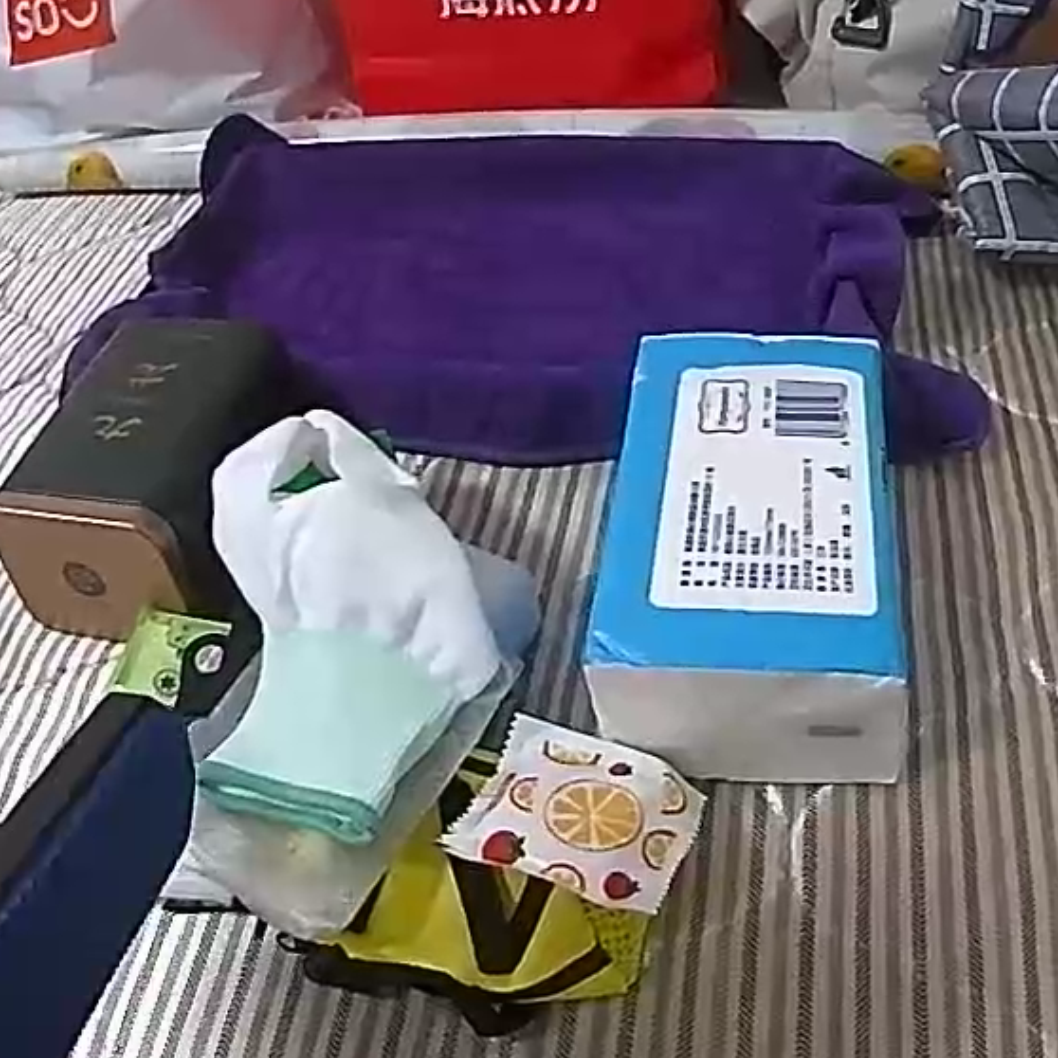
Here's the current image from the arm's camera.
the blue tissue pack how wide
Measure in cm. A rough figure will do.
9 cm
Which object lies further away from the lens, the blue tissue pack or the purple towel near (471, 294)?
The purple towel
